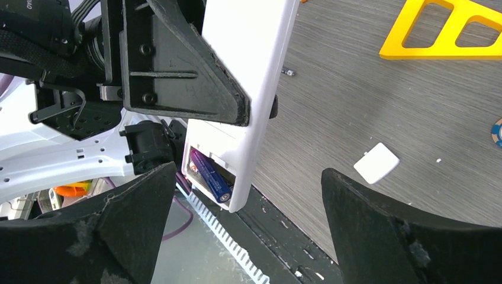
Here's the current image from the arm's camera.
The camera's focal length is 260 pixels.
How wide does the hand have to open to take the small white cover at pixel (375, 163)? A rough figure will do.
Probably around 5 cm.
Next, the distance between the small white cover at pixel (375, 163) and the bluish-purple battery at pixel (211, 176). A rough figure will do.
The distance is about 26 cm.
Tell me how far into the scene the small white cover at pixel (375, 163) sits, measured from the camera. A rough figure will do.
Its depth is about 34 cm.
